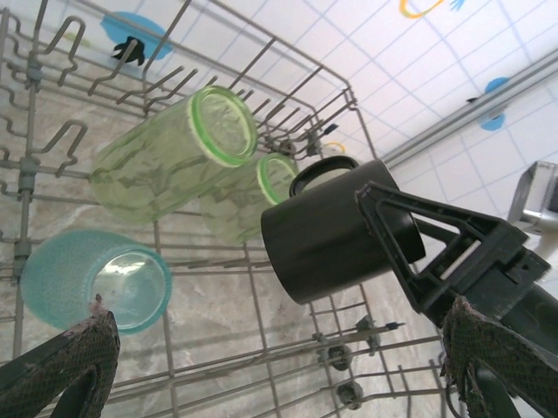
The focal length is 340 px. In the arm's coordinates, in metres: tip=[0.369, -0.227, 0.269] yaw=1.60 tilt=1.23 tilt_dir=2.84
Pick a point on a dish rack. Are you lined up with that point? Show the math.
Dish rack: pixel (68, 104)
Where the gripper would land if lowered straight down: (50, 406)
Gap right in the picture ≈ -0.082 m (as if seen from straight overhead; perspective puts the point's pixel right of the landing spot)
Gap up in the picture ≈ 0.285 m
Picture right, in the arm's axes = (cos(yaw), sin(yaw)) = (cos(1.60), sin(1.60)) = (-0.029, 1.000)
Picture up, in the arm's axes = (-sin(yaw), cos(yaw)) = (-1.000, -0.029)
Move = gap right × picture right + gap up × picture up = -0.082 × (-0.029, 1.000) + 0.285 × (-1.000, -0.029) = (-0.283, -0.090) m
Goal = tip + move = (0.369, -0.227) + (-0.283, -0.090) = (0.086, -0.317) m
Distance to move = √((-0.283)² + (-0.090)²) = 0.297 m
Lined up (within 0.02 m)? 0.297 ≥ 0.02, so no
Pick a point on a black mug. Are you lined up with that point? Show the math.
Black mug: pixel (323, 248)
Where the gripper would land if lowered straight down: (50, 406)
Gap right in the picture ≈ 0.087 m
Gap up in the picture ≈ 0.081 m
Picture right, in the arm's axes = (cos(yaw), sin(yaw)) = (cos(1.60), sin(1.60)) = (-0.029, 1.000)
Picture up, in the arm's axes = (-sin(yaw), cos(yaw)) = (-1.000, -0.029)
Move = gap right × picture right + gap up × picture up = 0.087 × (-0.029, 1.000) + 0.081 × (-1.000, -0.029) = (-0.084, 0.085) m
Goal = tip + move = (0.369, -0.227) + (-0.084, 0.085) = (0.285, -0.142) m
Distance to move = √((-0.084)² + 0.085²) = 0.120 m
Lined up (within 0.02 m)? 0.120 ≥ 0.02, so no
